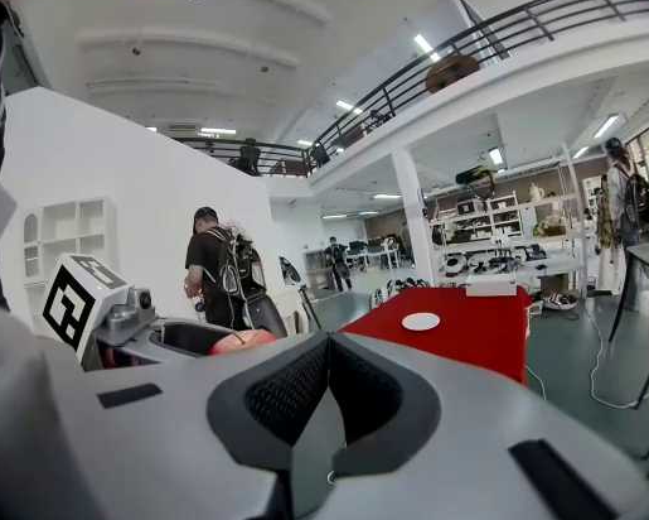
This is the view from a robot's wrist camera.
- point-to-point distance the surface at x=257, y=133–the white plate at x=421, y=321: 7.65 meters
- the red-clothed table at x=488, y=323 vs the surface at x=431, y=167 nearer: the red-clothed table at x=488, y=323
- shallower of the surface at x=170, y=171 and the surface at x=216, y=91: the surface at x=170, y=171
- deeper of the surface at x=363, y=164 and the surface at x=284, y=207: the surface at x=284, y=207
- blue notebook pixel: not in frame
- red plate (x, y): not found
